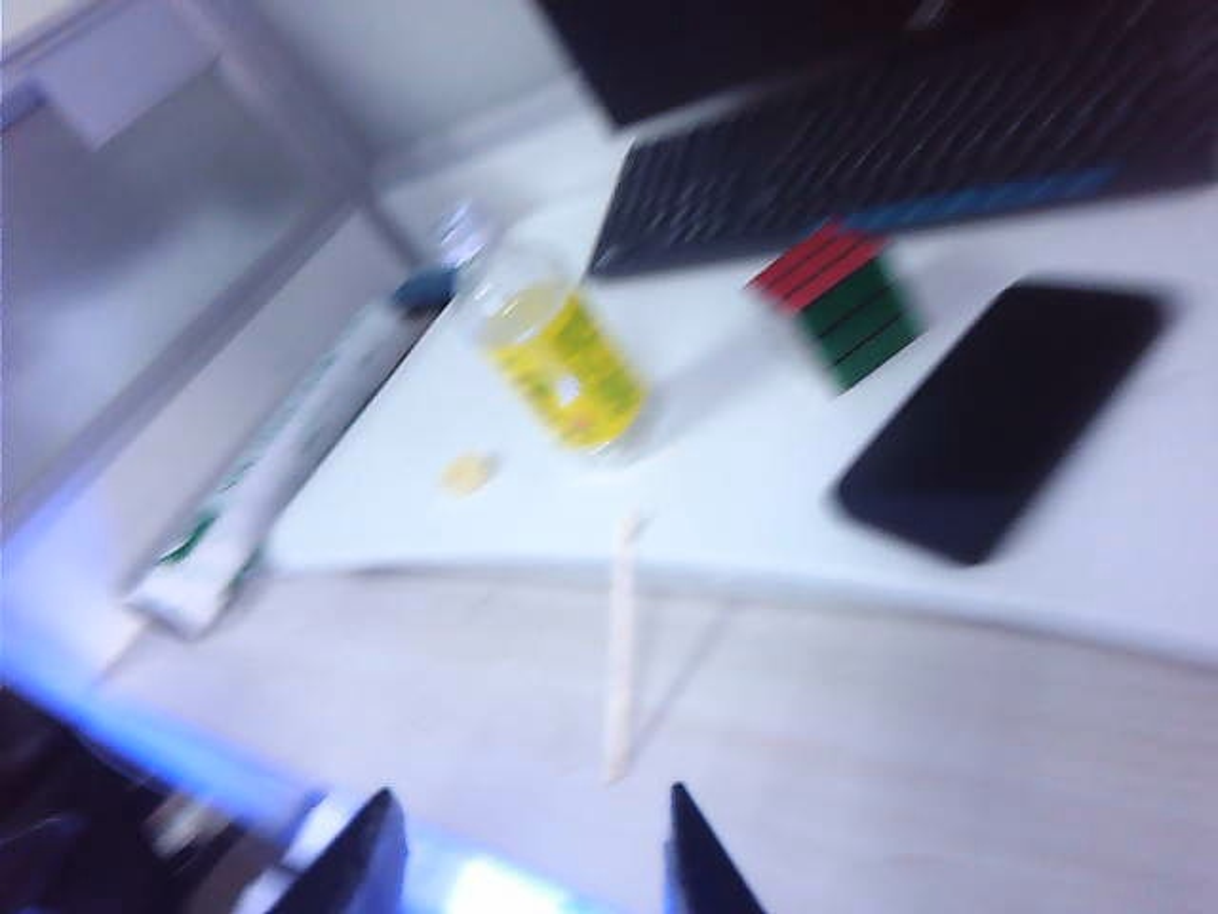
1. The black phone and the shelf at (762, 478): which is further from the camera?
the shelf
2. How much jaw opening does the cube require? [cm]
about 5.4 cm
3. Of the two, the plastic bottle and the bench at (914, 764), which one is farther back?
the plastic bottle
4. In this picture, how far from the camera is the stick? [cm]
about 50.1 cm
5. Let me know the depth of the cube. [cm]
about 43.6 cm
